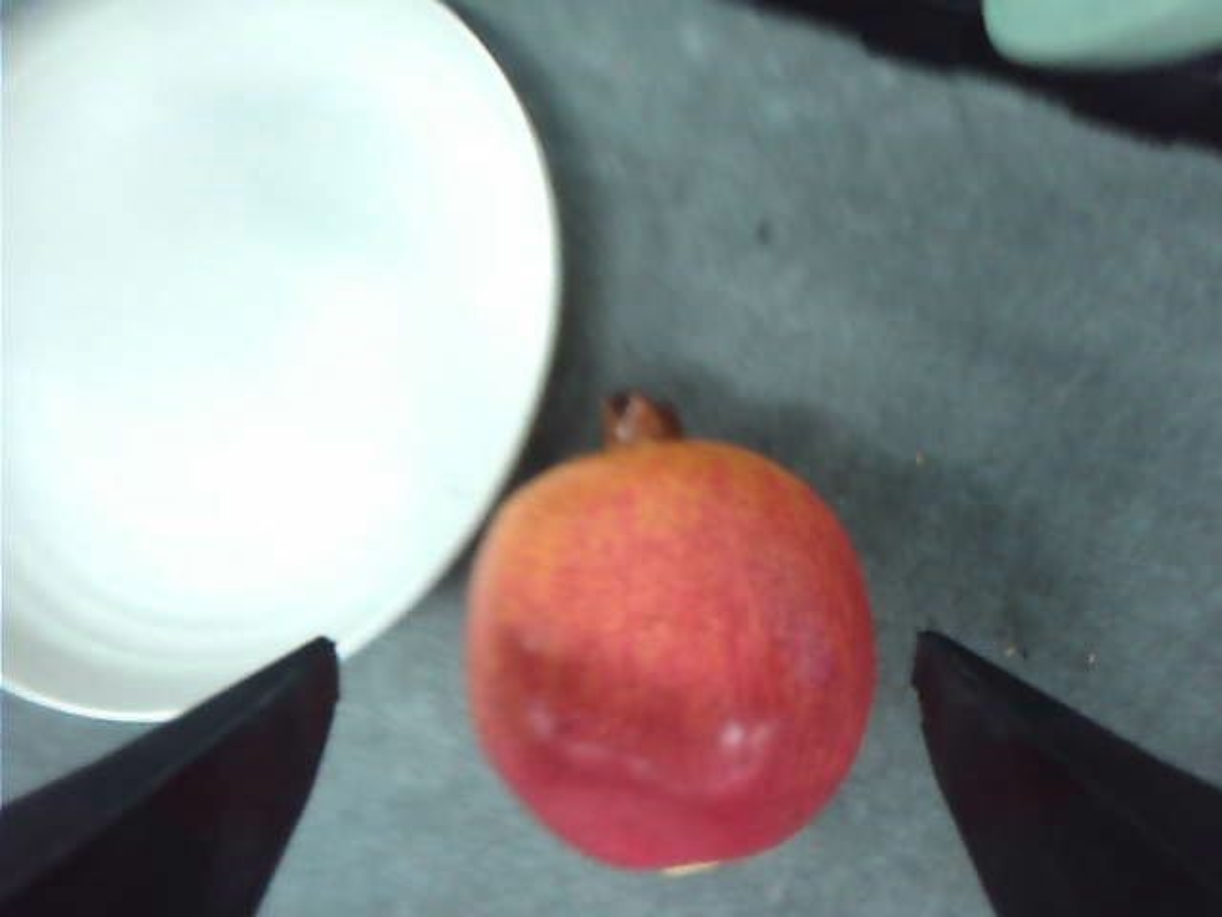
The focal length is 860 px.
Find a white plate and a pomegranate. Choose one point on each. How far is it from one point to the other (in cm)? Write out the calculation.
White plate: at (281, 272), depth ≈ 23.7 cm
Pomegranate: at (673, 635), depth ≈ 13.2 cm
Gap in the image plane ≈ 12.8 cm
Depth gap = 23.7 − 13.2 = 10.5 cm
Total distance = √(gap in the image plane² + depth gap²) = √(12.8² + 10.5²) = 16.6 cm
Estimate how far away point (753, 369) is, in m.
0.208
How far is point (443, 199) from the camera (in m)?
0.229
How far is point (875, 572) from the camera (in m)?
0.196
